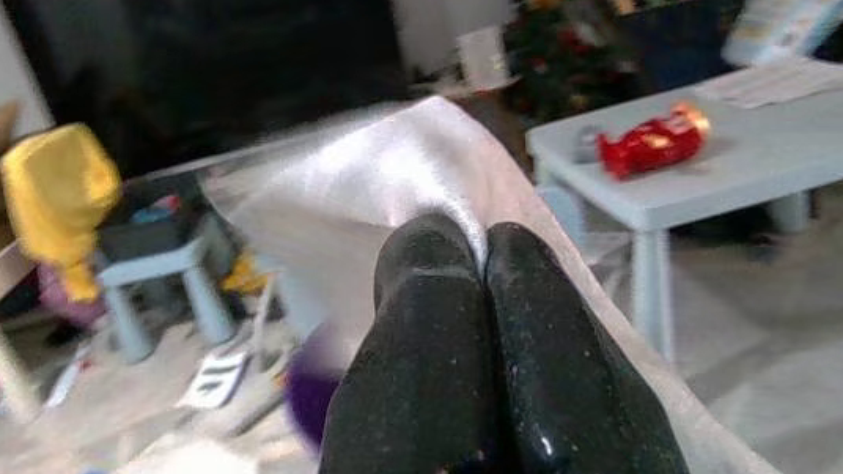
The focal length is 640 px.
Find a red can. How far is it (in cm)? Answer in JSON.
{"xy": [651, 139], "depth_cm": 105.2}
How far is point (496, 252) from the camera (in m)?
0.084
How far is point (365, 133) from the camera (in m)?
0.112
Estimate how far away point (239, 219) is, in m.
0.125
